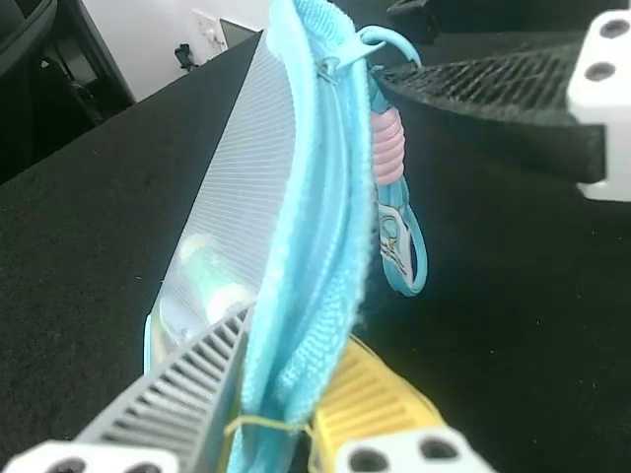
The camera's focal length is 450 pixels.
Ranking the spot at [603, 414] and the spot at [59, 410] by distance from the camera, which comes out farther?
the spot at [59, 410]
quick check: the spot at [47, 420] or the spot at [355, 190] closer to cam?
the spot at [355, 190]
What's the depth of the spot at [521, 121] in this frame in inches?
approx. 4.2 inches
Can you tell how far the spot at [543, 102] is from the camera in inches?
approx. 4.1 inches
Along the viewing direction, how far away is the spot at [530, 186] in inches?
approx. 11.0 inches
